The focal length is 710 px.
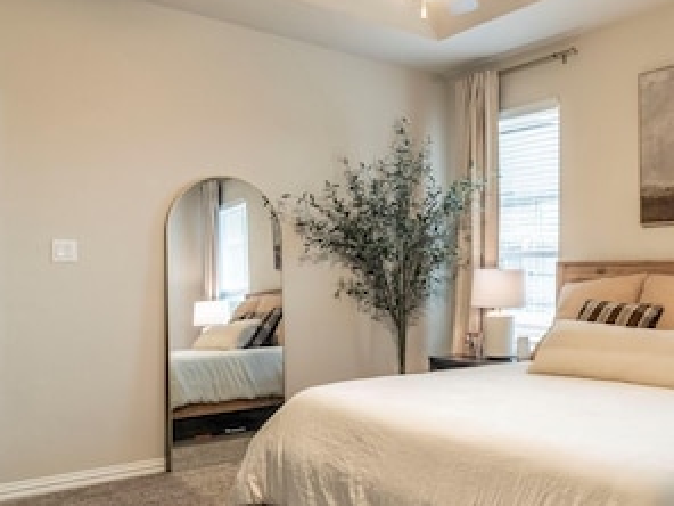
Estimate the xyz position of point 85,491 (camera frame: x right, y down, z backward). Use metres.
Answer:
(-1.28, 1.25, -3.84)

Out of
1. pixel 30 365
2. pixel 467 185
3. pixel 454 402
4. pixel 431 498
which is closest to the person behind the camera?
pixel 431 498

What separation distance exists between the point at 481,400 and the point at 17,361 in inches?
99.0

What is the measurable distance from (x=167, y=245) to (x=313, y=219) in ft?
3.23

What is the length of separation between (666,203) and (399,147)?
2030 millimetres

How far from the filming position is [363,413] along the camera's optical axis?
245cm

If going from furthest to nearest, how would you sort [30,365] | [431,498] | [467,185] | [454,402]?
[467,185] > [30,365] > [454,402] > [431,498]

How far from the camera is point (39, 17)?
400 centimetres

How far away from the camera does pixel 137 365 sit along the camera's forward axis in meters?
4.18

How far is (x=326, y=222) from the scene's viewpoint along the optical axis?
4.87 metres

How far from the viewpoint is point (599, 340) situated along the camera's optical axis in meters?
3.00

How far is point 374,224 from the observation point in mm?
4796

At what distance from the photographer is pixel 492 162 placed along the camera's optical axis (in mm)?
4890

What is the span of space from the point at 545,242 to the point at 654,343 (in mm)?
1886

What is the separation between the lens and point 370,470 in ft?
7.46

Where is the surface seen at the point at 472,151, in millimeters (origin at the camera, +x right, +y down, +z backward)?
(993, -721, -5062)

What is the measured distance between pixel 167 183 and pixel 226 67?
2.65 feet

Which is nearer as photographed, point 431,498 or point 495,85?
point 431,498

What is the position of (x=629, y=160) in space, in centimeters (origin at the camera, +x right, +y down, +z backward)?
(173, -55, -400)

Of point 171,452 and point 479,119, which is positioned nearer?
point 171,452

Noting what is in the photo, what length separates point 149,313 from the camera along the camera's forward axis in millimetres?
4226

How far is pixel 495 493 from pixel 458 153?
12.4 ft

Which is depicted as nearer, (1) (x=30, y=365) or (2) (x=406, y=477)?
(2) (x=406, y=477)
